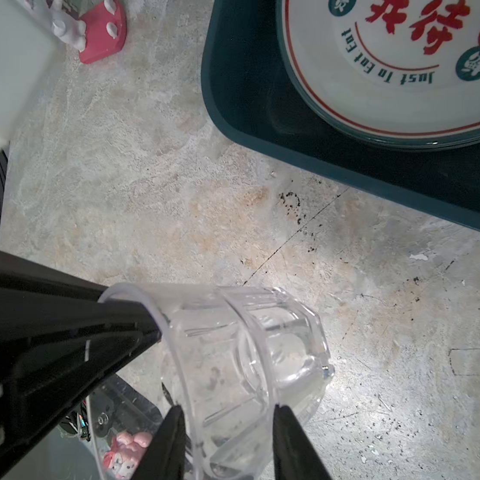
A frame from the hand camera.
From the hand's current position, the white plate near x=407, y=89 is to the right.
Seen from the camera, the white plate near x=407, y=89 lies at a depth of 7 inches.
In the eye-in-hand camera, the up/down gap between the gripper's aim and the white plate near x=407, y=89 is 4 inches up.
